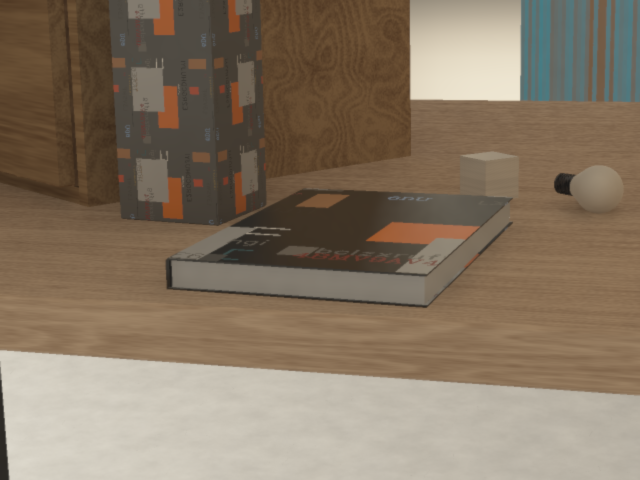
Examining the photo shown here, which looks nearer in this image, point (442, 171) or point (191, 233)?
point (191, 233)

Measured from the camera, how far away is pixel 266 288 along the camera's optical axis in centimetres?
66.6

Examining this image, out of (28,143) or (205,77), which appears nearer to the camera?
(205,77)

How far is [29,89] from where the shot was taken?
3.011 feet

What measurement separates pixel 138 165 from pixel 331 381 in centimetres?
190.7

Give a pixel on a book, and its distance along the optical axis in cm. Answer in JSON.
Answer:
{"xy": [346, 247], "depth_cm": 69.3}

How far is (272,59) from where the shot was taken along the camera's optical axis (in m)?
0.980

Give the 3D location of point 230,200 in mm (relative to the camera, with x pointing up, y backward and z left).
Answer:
(25, -844, 56)

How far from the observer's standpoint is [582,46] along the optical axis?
5797mm

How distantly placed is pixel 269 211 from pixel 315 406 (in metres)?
1.817

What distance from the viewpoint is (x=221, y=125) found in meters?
0.826

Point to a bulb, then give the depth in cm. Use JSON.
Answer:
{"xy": [592, 188], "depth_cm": 82.8}

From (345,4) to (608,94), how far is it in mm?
4824

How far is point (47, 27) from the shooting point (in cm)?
88.4

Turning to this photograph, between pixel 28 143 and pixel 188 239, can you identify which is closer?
pixel 188 239

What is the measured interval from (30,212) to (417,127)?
46.3 cm

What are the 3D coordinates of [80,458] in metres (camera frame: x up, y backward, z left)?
(-0.382, -2.342, 0.419)

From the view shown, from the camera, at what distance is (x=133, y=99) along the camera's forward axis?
838mm

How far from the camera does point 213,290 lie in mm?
674
